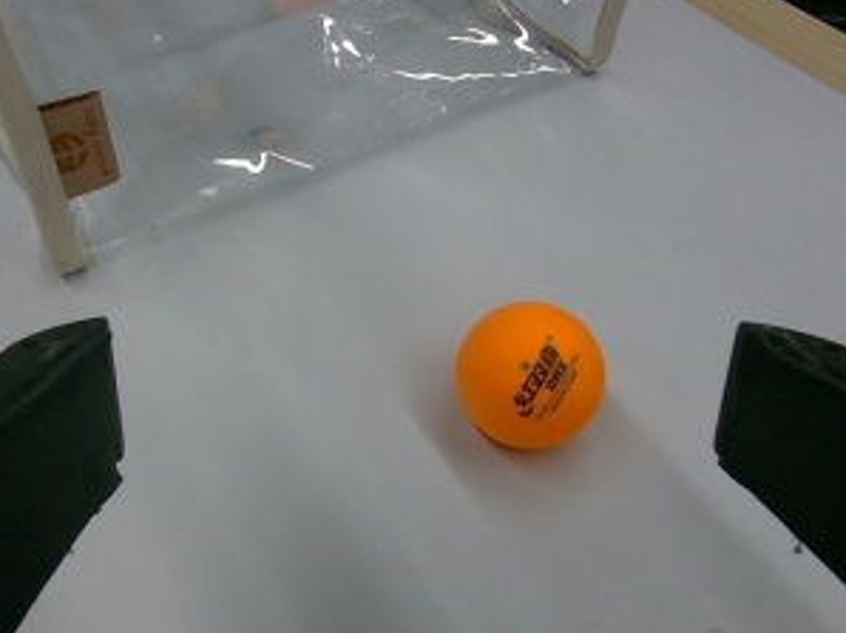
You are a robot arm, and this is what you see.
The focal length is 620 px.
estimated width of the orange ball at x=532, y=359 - 3.7 cm.
